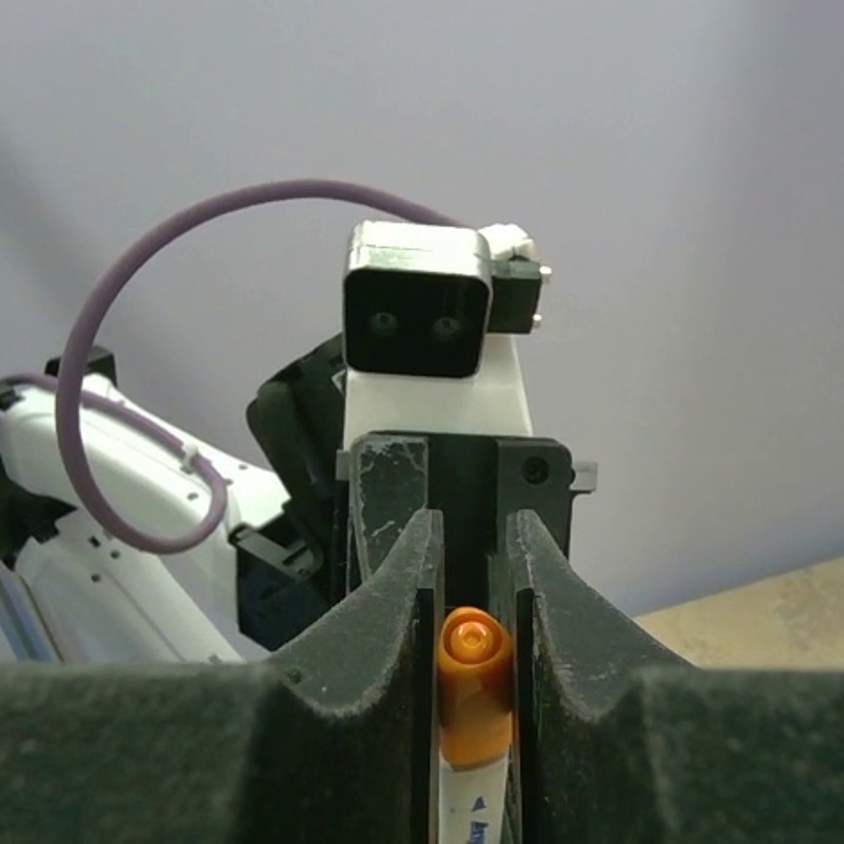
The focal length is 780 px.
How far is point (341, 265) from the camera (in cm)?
68.4
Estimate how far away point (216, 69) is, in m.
0.62
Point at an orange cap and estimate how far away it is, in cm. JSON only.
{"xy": [472, 639], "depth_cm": 11.0}
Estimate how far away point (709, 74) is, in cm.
68.0
